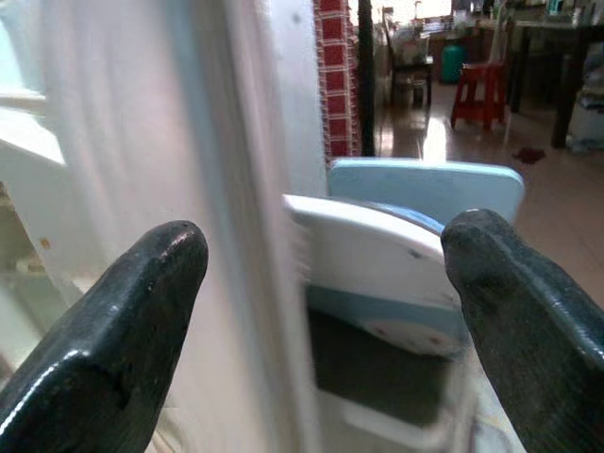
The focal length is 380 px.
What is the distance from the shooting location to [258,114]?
22.0cm

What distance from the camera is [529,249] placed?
0.252 feet

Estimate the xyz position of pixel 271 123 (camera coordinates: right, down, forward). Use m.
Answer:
(-0.018, -0.059, 0.229)

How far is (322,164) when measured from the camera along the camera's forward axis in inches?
37.04

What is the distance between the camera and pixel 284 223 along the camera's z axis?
26.1cm

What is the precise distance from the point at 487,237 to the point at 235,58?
0.561 feet

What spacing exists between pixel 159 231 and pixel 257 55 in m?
0.152

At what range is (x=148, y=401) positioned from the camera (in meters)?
0.068

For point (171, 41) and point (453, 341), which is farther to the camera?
point (453, 341)

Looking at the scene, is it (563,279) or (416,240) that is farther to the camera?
(416,240)

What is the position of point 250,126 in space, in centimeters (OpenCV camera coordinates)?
(-3.0, -5.5, 22.2)

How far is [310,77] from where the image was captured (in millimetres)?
875

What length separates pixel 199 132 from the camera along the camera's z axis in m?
0.220

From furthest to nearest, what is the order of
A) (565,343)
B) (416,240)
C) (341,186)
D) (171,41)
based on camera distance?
(341,186)
(416,240)
(171,41)
(565,343)

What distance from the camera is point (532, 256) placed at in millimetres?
74

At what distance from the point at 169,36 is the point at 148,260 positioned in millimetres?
168

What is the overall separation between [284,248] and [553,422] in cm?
21.1

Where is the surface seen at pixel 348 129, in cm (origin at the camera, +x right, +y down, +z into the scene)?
(10.8, -21.4, 88.7)

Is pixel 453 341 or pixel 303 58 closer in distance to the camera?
pixel 453 341

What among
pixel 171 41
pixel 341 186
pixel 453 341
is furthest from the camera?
pixel 341 186

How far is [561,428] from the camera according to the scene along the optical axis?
0.203 feet
